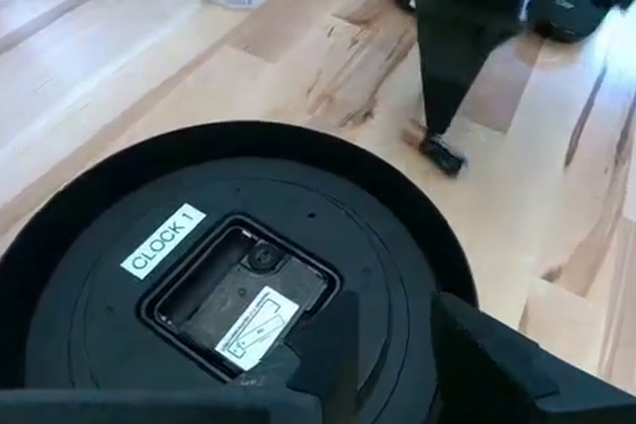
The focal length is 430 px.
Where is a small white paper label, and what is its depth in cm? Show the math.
Pixel: (248, 339)
Edges: (232, 361), (283, 296)
Span in pixels = √((283 − 232)² + (361 − 296)²) = 83 px
Physical span ≈ 3.4 cm
Distance from the camera = focal length × physical span / span in pixels = 430 × 3.4 / 83 = 17.6 cm
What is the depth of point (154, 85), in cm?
29.9
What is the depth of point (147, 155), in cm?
21.9
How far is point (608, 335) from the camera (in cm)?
24.0
